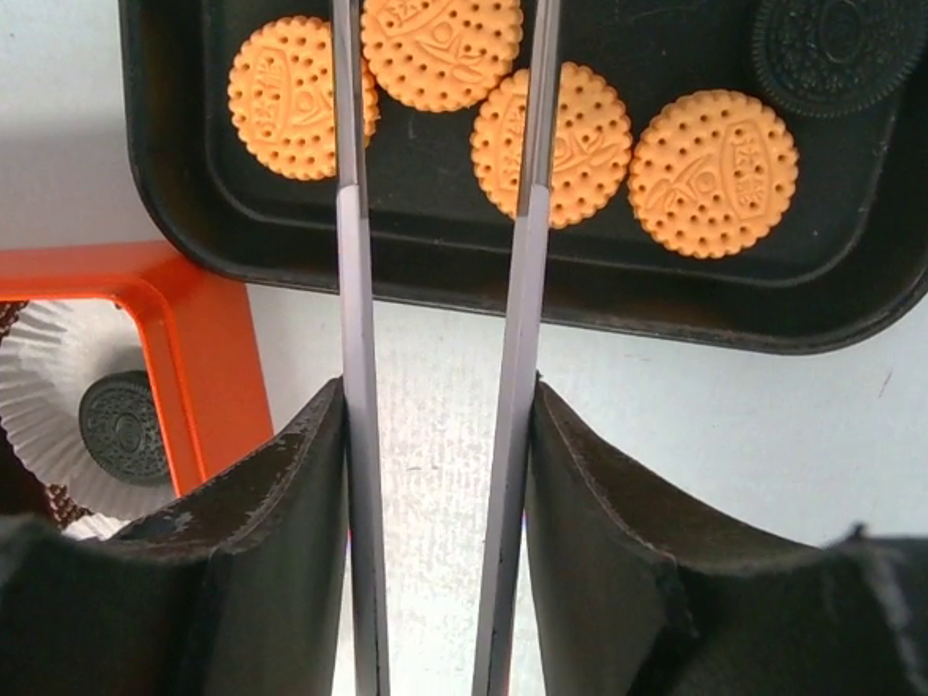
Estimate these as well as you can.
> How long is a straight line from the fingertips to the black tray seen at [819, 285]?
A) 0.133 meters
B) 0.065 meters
A
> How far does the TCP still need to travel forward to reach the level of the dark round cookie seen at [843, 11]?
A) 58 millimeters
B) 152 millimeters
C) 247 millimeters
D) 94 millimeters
D
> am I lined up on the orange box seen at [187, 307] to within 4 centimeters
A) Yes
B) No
B
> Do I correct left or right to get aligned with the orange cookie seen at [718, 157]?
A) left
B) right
B
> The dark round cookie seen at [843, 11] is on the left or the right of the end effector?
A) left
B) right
B
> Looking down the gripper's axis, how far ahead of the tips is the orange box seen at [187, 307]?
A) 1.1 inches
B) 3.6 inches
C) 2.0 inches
C
